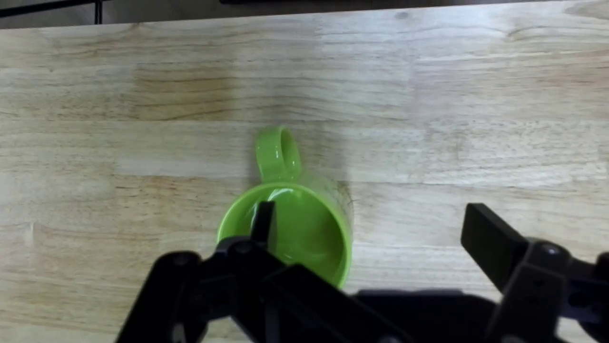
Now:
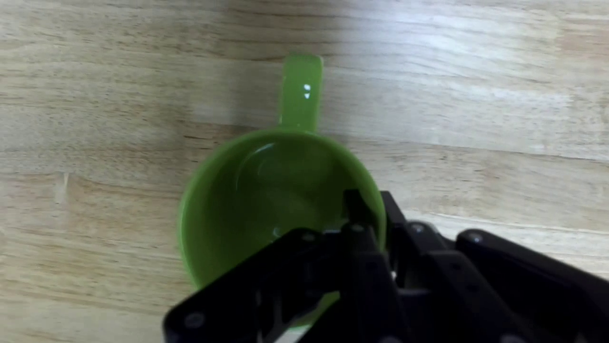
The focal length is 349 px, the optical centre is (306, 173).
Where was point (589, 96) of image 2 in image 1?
[444, 129]
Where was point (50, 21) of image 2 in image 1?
[7, 102]
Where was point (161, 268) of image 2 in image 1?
[110, 296]
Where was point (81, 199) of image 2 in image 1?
[44, 242]
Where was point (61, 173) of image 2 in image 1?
[27, 223]
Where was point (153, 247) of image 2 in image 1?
[102, 279]
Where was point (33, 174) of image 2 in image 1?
[7, 225]
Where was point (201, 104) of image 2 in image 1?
[126, 160]
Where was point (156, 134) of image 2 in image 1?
[94, 186]
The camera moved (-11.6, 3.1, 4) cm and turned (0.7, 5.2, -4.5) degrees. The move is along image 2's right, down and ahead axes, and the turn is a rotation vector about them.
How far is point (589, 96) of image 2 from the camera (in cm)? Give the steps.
Same point in image 1: (444, 129)
Lens distortion: small
Without the rotation = (444, 129) rotated by (-0.7, -5.2, 4.5) degrees = (411, 144)
Disparity in x = 411 - 589 = -178 px
Pixels from centre = 411 - 306 = 105 px
Depth = (focal length × move right - pixels from centre × move ahead) / disparity = (349 × (-11.6) - 105 × 4) / (-178) = (-4048.4 - 420) / (-178) = -4468.4 / (-178) = 25.1 cm
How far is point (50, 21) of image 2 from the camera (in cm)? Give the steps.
Same point in image 1: (7, 102)
Lens distortion: small
Without the rotation = (7, 102) rotated by (-0.7, -5.2, 4.5) degrees = (-44, 74)
Disparity in x = -44 - 50 = -94 px
Pixels from centre = -44 - 306 = -350 px
Depth = (focal length × move right - pixels from centre × move ahead) / disparity = (349 × (-11.6) - (-350) × 4) / (-94) = (-4048.4 - (-1400)) / (-94) = -2648.4 / (-94) = 28.2 cm
